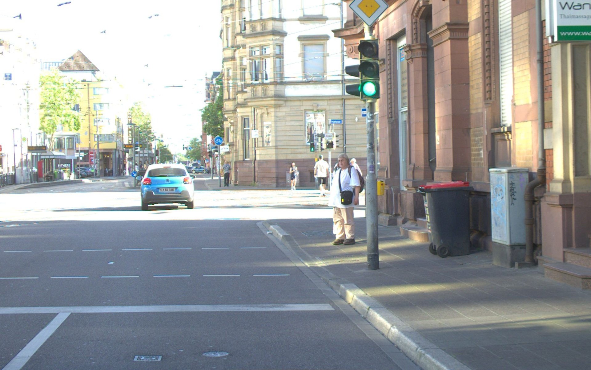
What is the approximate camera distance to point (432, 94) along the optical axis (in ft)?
64.1

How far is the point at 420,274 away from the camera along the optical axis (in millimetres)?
14067

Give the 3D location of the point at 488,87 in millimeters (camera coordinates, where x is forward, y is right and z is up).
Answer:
(16166, 2991, 1420)

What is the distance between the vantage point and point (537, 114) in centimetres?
1389

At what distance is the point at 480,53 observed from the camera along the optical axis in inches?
658

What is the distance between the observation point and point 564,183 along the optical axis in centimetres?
1277

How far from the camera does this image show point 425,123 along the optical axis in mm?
19660

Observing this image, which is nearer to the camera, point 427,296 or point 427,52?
point 427,296

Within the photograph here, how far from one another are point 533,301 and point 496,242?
5.01 m

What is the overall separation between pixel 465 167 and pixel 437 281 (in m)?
4.25

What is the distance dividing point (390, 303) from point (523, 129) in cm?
432

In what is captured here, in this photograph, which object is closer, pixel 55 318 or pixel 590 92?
pixel 55 318

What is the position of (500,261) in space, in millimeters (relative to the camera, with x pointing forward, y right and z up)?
(14863, 2919, -1121)

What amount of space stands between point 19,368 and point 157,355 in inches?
46.3

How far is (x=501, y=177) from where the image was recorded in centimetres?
1411

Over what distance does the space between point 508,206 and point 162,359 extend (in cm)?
670

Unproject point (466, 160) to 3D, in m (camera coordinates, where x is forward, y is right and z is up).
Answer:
(16.77, 2.75, 0.33)

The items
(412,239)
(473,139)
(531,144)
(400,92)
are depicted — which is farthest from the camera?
(400,92)

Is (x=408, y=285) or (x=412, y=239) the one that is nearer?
(x=408, y=285)

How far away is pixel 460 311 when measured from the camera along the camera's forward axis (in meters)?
10.4

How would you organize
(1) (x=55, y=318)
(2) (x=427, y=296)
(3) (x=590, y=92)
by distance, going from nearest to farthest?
1. (1) (x=55, y=318)
2. (2) (x=427, y=296)
3. (3) (x=590, y=92)

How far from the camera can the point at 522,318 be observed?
32.3 ft

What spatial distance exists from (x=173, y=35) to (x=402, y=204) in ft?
129
